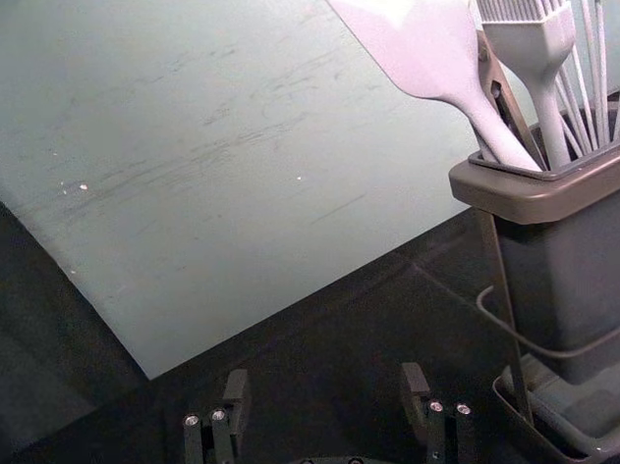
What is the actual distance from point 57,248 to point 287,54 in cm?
48.1

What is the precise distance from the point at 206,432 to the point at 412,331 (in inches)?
10.06

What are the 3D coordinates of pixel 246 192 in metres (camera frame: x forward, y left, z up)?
(0.676, 0.111, 0.069)

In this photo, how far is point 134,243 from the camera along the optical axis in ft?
2.080

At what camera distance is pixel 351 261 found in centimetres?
78.5

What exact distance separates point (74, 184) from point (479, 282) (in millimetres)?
576

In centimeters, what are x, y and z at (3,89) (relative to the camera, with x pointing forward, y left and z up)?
(52.5, 42.1, 19.6)

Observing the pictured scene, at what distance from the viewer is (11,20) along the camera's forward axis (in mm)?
510

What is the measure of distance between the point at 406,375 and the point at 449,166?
28.45 inches

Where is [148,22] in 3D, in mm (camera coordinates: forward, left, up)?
(561, 237, 309)

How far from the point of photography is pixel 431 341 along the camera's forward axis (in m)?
0.341

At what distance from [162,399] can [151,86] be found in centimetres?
44.9

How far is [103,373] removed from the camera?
0.605 metres

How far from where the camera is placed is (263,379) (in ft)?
1.189

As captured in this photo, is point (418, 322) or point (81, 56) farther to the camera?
point (81, 56)

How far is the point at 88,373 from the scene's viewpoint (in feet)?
1.930

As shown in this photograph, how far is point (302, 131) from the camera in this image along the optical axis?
0.682 m

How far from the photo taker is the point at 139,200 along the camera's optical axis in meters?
0.620

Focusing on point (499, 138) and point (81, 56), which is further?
point (81, 56)

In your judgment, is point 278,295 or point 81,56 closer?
point 81,56

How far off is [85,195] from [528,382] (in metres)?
0.615

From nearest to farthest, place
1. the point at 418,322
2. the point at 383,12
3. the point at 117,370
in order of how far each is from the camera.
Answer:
the point at 383,12, the point at 418,322, the point at 117,370

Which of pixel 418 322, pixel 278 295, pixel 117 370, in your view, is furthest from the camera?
pixel 278 295
